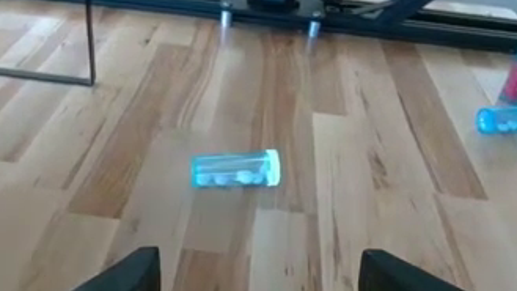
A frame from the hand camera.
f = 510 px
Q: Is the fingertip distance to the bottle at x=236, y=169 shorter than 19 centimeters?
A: No.
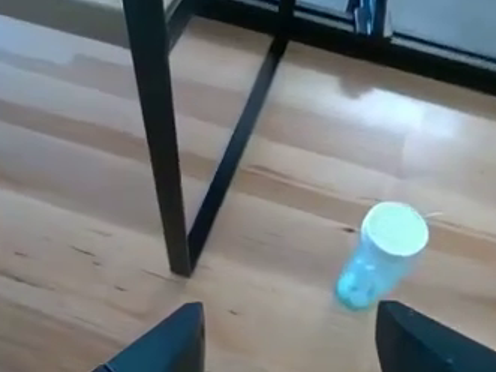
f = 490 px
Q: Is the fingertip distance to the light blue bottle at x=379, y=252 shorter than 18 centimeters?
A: Yes.
